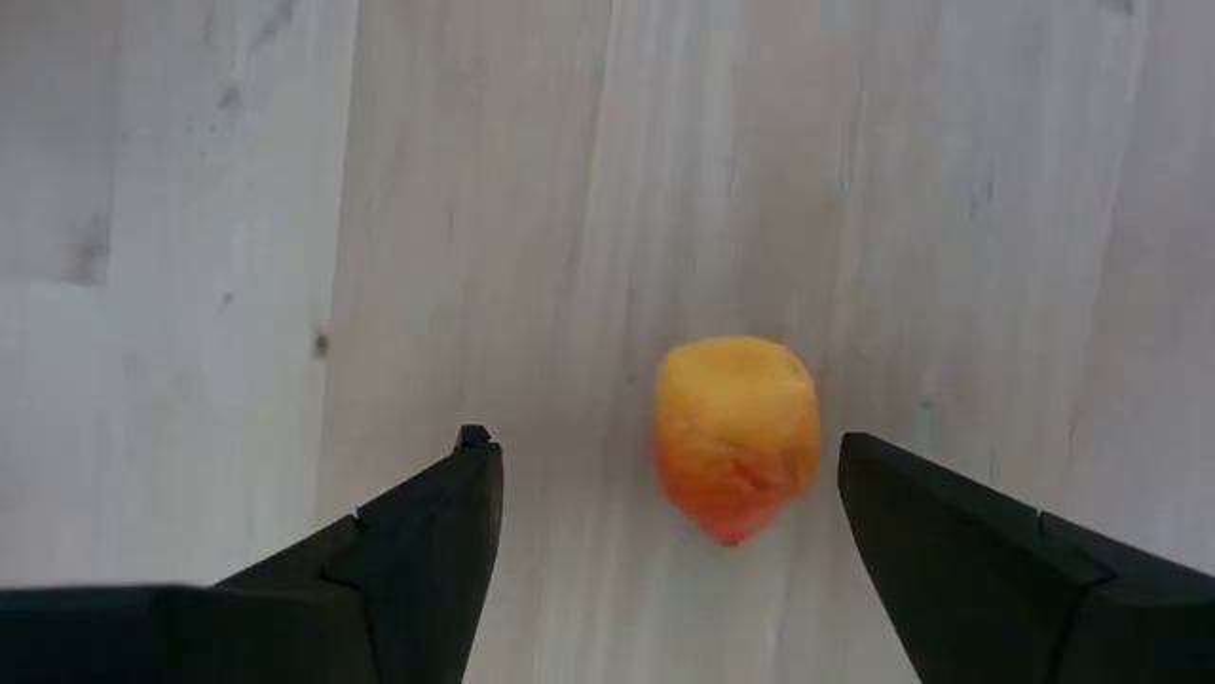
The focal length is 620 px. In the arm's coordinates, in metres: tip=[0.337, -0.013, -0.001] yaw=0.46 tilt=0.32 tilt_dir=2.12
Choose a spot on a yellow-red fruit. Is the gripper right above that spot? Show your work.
Yellow-red fruit: at (735, 415)
Spot straight below the gripper: (669, 455)
Offset right in the picture ≈ 0.008 m
Offset up in the picture ≈ 0.010 m
Picture right, in the arm's axes = (cos(yaw), sin(yaw)) = (cos(0.46), sin(0.46)) = (0.896, 0.444)
Picture up, in the arm's axes = (-sin(yaw), cos(yaw)) = (-0.444, 0.896)
Move = offset right × picture right + offset up × picture up = 0.008 × (0.896, 0.444) + 0.010 × (-0.444, 0.896) = (0.003, 0.013) m
Target = tip + move = (0.337, -0.013) + (0.003, 0.013) = (0.340, 0.000) m
Distance to move = √(0.003² + 0.013²) = 0.013 m
Lined up (within 0.02 m)? 0.013 < 0.02, so yes
